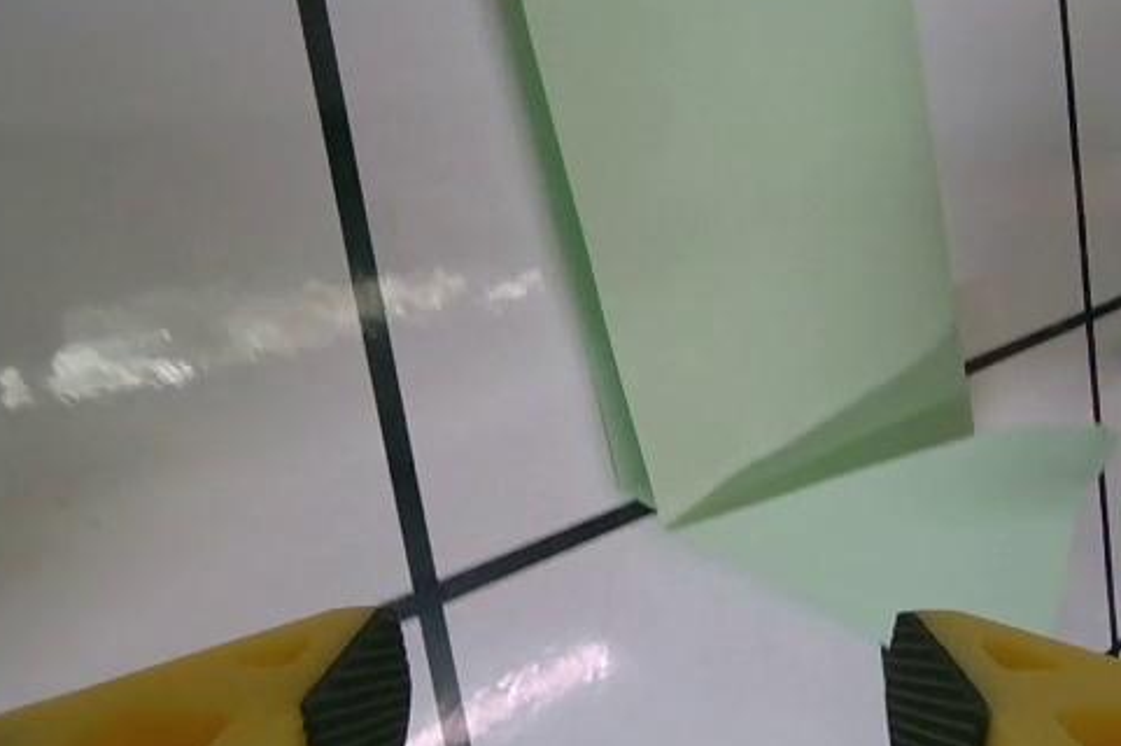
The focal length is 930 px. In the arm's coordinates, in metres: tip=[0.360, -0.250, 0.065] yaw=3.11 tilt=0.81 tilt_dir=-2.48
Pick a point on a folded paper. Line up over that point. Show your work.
Folded paper: at (758, 243)
Spot straight below the gripper: (421, 553)
Offset right in the picture ≈ 0.067 m
Offset up in the picture ≈ 0.049 m
Picture right, in the arm's axes = (cos(yaw), sin(yaw)) = (cos(3.11), sin(3.11)) = (-1.000, 0.032)
Picture up, in the arm's axes = (-sin(yaw), cos(yaw)) = (-0.032, -1.000)
Move = offset right × picture right + offset up × picture up = 0.067 × (-1.000, 0.032) + 0.049 × (-0.032, -1.000) = (-0.069, -0.047) m
Goal = tip + move = (0.360, -0.250) + (-0.069, -0.047) = (0.291, -0.297) m
Distance to move = √((-0.069)² + (-0.047)²) = 0.083 m
Already lined up (within 0.02 m)? 0.083 ≥ 0.02, so no
